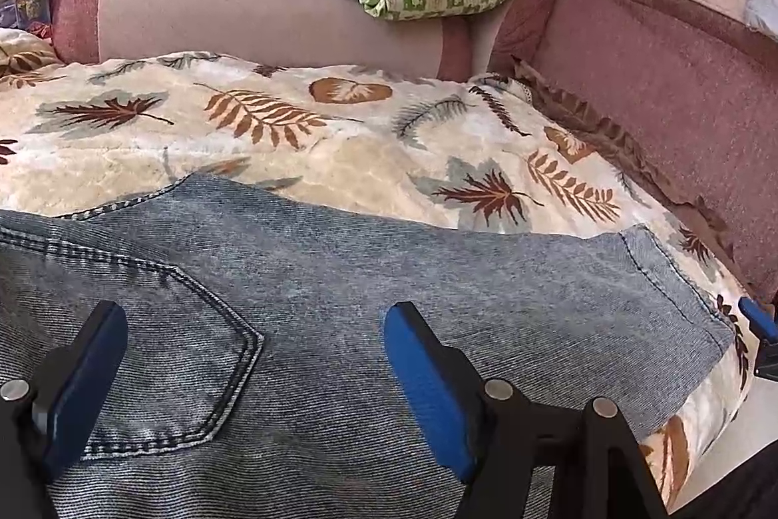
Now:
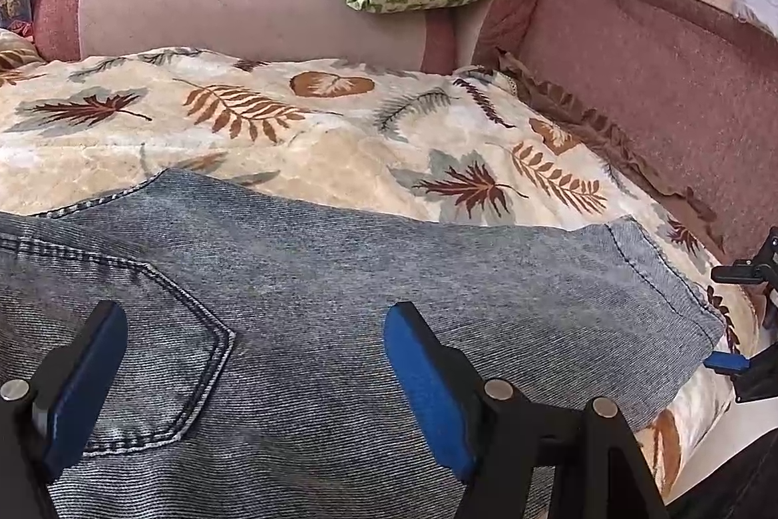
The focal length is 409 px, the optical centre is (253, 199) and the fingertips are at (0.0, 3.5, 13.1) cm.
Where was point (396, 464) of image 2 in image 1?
[419, 464]
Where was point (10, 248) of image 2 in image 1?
[38, 250]
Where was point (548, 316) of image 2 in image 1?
[564, 322]
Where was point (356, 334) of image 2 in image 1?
[380, 338]
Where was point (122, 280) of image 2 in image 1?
[151, 282]
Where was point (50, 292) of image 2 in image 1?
[79, 294]
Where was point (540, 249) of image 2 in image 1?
[556, 256]
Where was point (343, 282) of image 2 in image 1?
[367, 287]
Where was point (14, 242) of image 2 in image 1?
[42, 243]
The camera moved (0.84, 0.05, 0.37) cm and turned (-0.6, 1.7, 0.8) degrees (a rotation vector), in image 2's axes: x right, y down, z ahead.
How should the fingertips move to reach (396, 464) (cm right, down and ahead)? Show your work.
Match in image 1: (419, 464)
Lens distortion: too large to triangulate
Depth by eye ≈ 12.4 cm
Right of the camera ≈ 5.4 cm
Down from the camera ≈ 10.0 cm
From the fingertips = (right, down, depth) - fingertips = (5.4, 10.0, 12.4) - (0.0, 3.5, 13.1) = (5.4, 6.5, -0.7) cm
Is that point where the fingertips would close? no
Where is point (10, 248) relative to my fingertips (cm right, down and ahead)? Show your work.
Match in image 1: (38, 250)
Lens distortion: too large to triangulate
Depth by eye ≈ 17.4 cm
Right of the camera ≈ -11.9 cm
Down from the camera ≈ 2.4 cm
From the fingertips = (right, down, depth) - fingertips = (-11.9, 2.4, 17.4) - (0.0, 3.5, 13.1) = (-11.9, -1.1, 4.3) cm
Is that point where the fingertips would close? no
